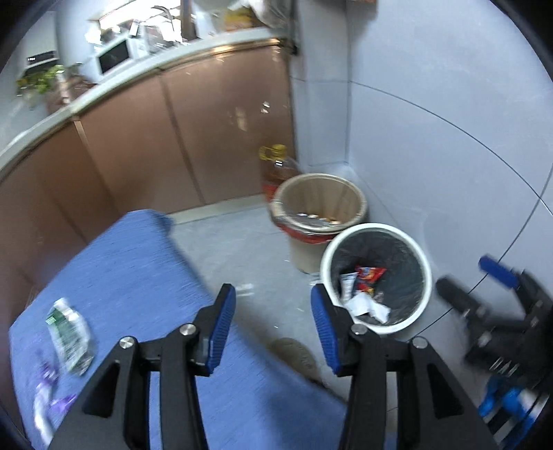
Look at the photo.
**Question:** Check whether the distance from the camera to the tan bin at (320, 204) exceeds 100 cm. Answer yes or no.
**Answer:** No.

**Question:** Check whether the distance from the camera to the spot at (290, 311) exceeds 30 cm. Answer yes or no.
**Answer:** Yes.

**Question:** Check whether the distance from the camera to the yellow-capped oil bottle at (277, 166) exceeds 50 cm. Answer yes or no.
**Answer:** Yes.

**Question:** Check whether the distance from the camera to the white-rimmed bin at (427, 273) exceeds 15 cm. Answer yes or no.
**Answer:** Yes.

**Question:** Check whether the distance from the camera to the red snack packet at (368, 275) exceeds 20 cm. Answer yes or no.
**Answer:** Yes.

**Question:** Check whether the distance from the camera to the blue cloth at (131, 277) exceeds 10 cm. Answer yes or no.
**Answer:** Yes.

